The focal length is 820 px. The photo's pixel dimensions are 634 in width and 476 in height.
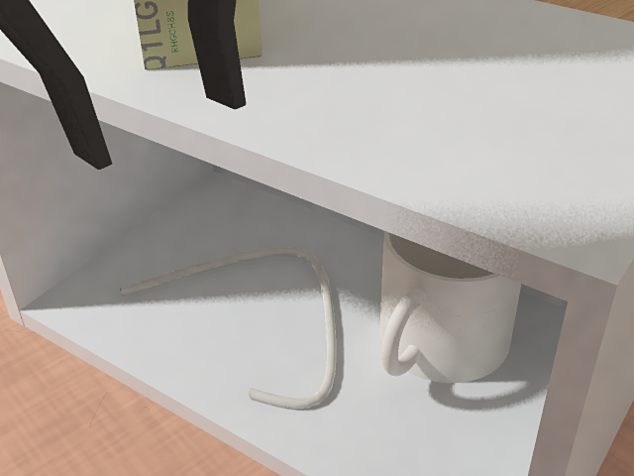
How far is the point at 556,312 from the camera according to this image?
0.579 meters

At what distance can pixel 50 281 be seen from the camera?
606 mm

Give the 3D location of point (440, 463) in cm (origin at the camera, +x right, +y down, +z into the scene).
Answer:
(7.2, 13.2, 48.0)

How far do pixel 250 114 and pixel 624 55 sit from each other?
0.645 ft

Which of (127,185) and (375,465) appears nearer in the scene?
(375,465)

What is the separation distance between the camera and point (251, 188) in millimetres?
706

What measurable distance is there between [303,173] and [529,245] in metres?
0.098

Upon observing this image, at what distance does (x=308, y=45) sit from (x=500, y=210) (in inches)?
6.65

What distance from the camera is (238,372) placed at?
54.0 cm

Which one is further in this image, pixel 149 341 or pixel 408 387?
pixel 149 341

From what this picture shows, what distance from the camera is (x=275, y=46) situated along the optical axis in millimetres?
437

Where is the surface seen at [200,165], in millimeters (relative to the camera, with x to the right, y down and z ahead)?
(-101, -63, 711)

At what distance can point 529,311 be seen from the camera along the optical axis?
580 mm

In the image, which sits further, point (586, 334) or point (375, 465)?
point (375, 465)

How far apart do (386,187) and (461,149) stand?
0.145 feet

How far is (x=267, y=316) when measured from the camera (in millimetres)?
581

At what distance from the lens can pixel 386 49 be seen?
432mm

